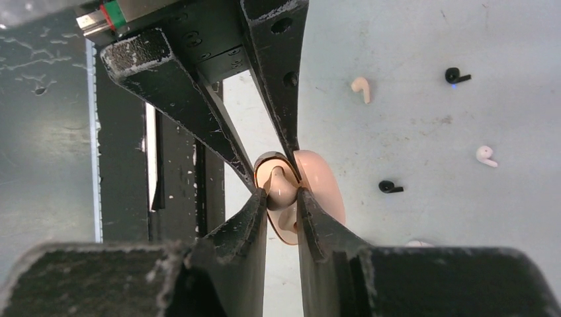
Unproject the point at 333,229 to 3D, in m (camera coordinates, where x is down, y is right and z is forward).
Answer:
(0.022, 0.016, 0.088)

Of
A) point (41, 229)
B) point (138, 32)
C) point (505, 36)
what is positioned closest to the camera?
point (138, 32)

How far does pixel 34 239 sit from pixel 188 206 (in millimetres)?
202

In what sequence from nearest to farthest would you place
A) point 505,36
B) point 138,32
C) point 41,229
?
point 138,32 → point 505,36 → point 41,229

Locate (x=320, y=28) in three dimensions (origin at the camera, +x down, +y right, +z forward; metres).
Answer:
(-0.154, 0.044, 0.333)

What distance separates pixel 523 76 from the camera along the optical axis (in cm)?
33.1

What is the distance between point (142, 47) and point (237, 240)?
6.5 centimetres

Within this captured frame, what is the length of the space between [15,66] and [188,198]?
0.860 ft

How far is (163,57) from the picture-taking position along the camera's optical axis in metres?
0.088

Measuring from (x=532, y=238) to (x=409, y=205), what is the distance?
0.156m

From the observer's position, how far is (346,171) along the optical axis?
342 mm

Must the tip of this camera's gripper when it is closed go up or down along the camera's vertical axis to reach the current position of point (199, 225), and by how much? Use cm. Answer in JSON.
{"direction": "down", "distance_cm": 6.4}

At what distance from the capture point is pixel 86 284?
3.2cm

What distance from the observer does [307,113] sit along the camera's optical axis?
33.9 centimetres

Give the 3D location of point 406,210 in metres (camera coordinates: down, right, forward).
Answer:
(0.062, 0.149, 0.343)

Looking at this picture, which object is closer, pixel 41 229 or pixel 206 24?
pixel 206 24

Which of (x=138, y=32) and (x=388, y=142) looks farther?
(x=388, y=142)

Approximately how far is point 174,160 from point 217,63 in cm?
23.0

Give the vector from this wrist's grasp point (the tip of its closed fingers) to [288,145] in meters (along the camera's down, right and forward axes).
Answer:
(-0.025, 0.004, 0.005)

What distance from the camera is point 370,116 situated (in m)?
0.338

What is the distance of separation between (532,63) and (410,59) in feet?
0.469

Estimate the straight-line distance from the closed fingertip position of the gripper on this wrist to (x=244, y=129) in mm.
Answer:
205

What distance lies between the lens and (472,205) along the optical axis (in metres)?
0.341

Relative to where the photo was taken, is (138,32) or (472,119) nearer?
(138,32)

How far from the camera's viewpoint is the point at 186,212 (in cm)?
34.8

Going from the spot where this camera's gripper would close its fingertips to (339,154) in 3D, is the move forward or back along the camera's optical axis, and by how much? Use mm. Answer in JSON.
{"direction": "forward", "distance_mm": 192}

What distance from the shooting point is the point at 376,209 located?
344 mm
